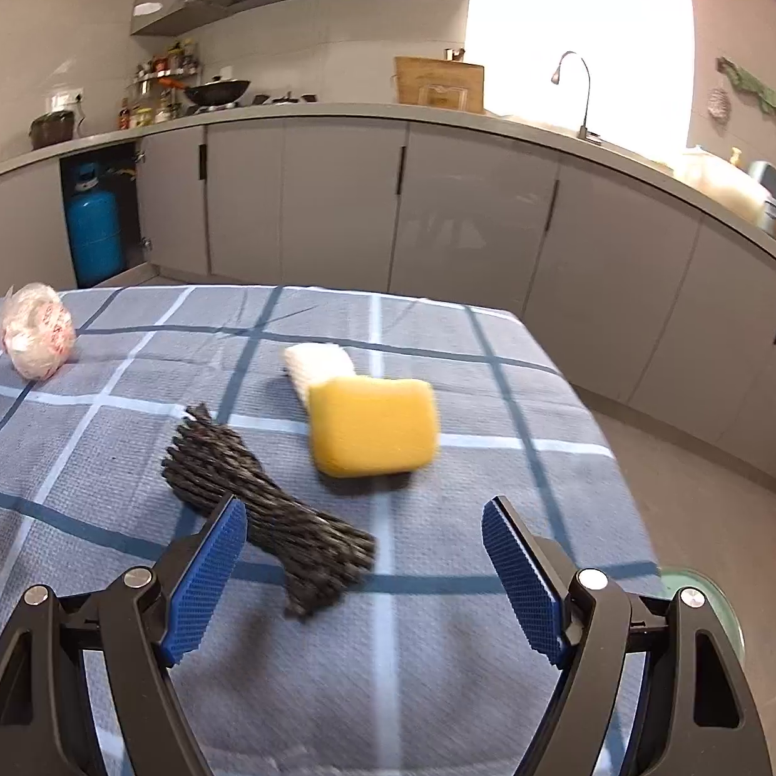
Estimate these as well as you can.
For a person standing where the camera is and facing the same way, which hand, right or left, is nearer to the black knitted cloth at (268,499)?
Left
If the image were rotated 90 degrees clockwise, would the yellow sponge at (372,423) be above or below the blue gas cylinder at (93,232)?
Below
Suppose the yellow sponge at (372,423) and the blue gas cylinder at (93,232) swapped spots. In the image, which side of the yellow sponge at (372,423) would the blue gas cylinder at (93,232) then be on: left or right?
Right
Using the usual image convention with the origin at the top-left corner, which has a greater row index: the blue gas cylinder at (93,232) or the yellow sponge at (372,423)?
The yellow sponge
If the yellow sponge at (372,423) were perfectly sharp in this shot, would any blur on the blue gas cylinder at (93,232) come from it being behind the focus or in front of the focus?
Behind the focus
